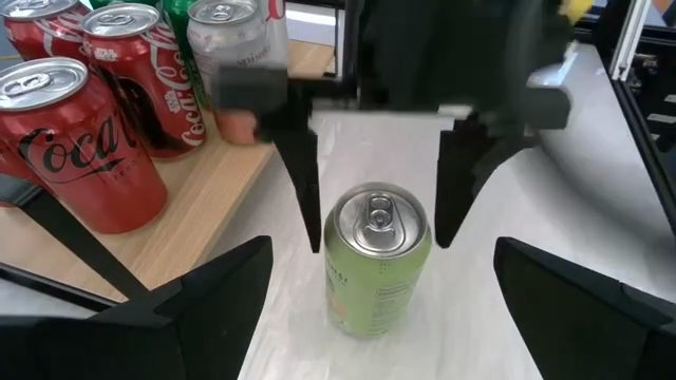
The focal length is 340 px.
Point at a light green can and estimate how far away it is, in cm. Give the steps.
Pixel: (376, 268)
Opposite edges: (324, 260), (426, 260)
Apparent span = 426 - 324 = 102 px
Physical span ≈ 5.7 cm
Depth = focal length * physical span / apparent span = 340 * 5.7 / 102 = 19.0 cm
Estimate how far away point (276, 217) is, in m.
0.34
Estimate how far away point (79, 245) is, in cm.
16.0
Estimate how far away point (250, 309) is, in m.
0.09
